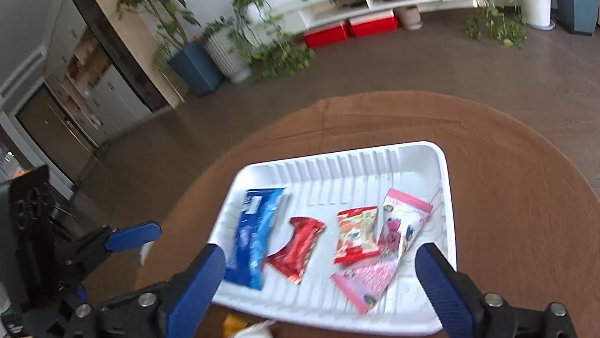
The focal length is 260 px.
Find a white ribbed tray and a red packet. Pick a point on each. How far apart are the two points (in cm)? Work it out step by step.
White ribbed tray: at (416, 309), depth ≈ 17.5 cm
Red packet: at (297, 254), depth ≈ 25.6 cm
Gap in the image plane ≈ 10.1 cm
Depth gap = 25.6 - 17.5 = 8.1 cm
Straight-line distance = √(gap in the image plane² + depth gap²) = √(10.1² + 8.1²) = 12.9 cm
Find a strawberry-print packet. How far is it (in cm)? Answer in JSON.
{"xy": [357, 233], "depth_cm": 24.1}
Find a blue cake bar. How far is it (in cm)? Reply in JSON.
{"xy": [255, 237], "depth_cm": 28.1}
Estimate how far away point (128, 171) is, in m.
2.188
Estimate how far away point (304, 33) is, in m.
1.821
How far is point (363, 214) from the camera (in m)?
0.262
